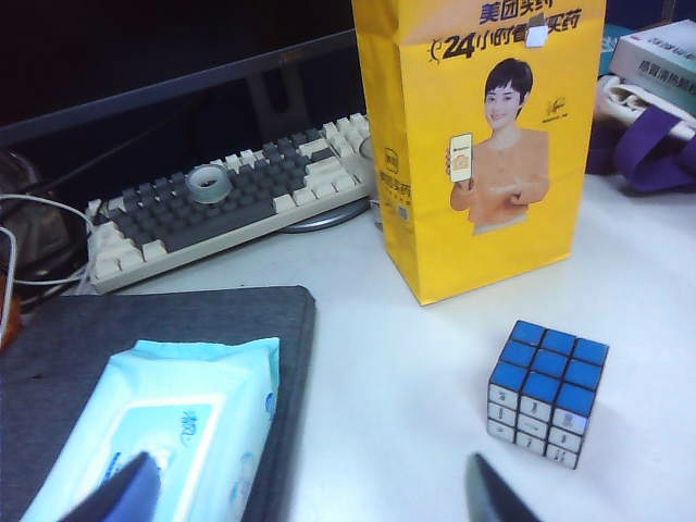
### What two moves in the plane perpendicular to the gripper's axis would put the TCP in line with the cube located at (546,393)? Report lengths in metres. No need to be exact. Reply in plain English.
Aligning the claw with the cube located at (546,393) in the tool frame takes 0.12 m right and 0.13 m down.

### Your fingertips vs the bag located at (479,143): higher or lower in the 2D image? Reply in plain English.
The fingertips are lower in the 2D image.

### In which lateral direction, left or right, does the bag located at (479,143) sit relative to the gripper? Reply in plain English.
With respect to the fingers, the bag located at (479,143) is located on the right.

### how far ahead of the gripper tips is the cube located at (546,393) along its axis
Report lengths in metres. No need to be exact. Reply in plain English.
Measured along the approach axis, the fingertips are short of the cube located at (546,393) by 0.15 m.

